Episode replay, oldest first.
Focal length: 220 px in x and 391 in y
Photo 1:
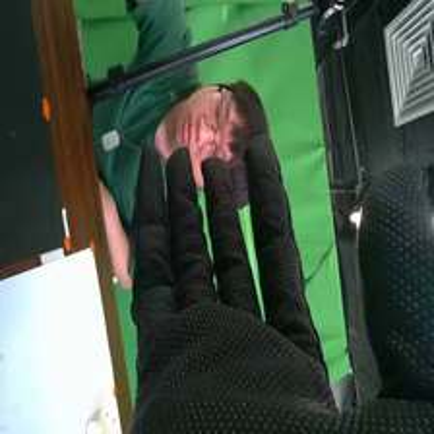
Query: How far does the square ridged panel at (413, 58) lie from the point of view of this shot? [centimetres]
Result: 151.9 cm
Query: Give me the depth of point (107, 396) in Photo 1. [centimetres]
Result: 35.8 cm
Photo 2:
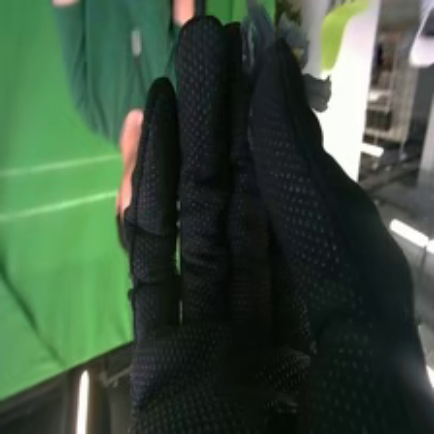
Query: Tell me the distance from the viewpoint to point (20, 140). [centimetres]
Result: 93.2 cm
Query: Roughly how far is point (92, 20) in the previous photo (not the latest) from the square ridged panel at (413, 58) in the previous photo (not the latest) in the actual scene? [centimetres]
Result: 206.6 cm
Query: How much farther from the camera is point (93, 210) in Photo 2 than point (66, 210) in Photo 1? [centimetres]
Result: 79.3 cm
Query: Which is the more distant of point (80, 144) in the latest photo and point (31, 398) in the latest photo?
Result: point (31, 398) in the latest photo
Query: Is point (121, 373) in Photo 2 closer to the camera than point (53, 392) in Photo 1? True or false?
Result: false
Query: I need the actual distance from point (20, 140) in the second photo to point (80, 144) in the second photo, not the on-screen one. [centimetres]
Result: 21.9 cm
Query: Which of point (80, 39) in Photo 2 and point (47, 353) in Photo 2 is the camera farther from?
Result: point (47, 353) in Photo 2
